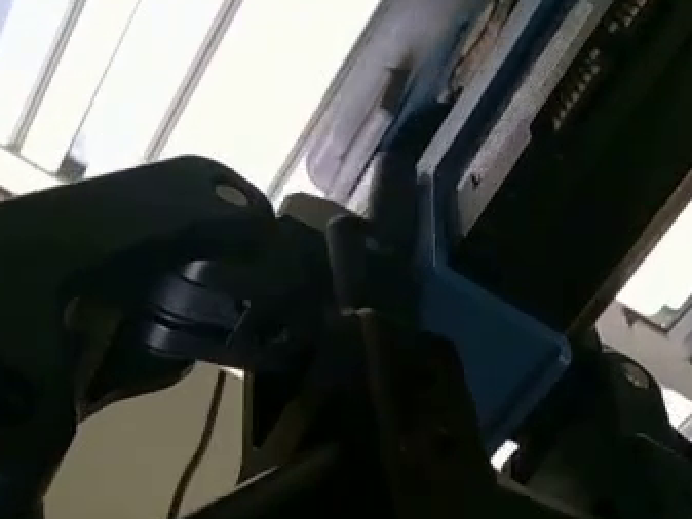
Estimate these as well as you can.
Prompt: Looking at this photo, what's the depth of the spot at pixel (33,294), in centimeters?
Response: approx. 8.2 cm

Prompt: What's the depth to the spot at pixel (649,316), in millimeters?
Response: approx. 257 mm

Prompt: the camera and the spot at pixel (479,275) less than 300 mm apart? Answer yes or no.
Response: yes

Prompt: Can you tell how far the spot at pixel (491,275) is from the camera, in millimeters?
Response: approx. 117 mm

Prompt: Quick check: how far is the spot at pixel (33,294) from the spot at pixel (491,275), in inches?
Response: approx. 2.5 in

